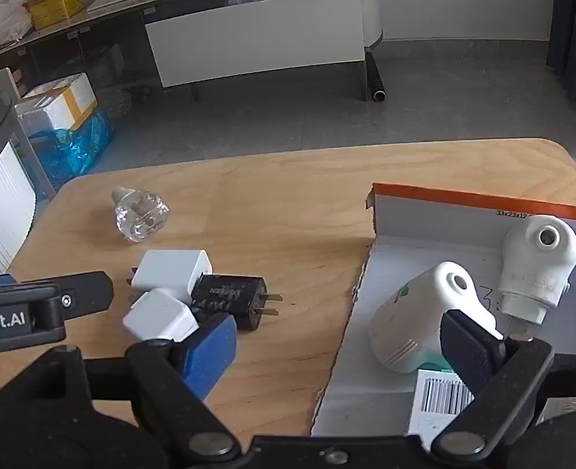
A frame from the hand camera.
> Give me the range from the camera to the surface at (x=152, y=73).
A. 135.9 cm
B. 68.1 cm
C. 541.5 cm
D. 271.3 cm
A.
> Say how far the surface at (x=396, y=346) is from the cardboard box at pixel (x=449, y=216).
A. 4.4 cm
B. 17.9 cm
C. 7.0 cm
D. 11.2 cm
D.
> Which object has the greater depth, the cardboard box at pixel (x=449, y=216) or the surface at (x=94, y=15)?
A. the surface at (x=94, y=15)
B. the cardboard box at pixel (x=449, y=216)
A.
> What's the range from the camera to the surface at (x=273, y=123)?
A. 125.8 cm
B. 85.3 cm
A.
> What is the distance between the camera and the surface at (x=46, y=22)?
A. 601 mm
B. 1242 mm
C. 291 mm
B.
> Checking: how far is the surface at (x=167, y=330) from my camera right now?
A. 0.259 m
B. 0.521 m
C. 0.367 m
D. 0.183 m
A.
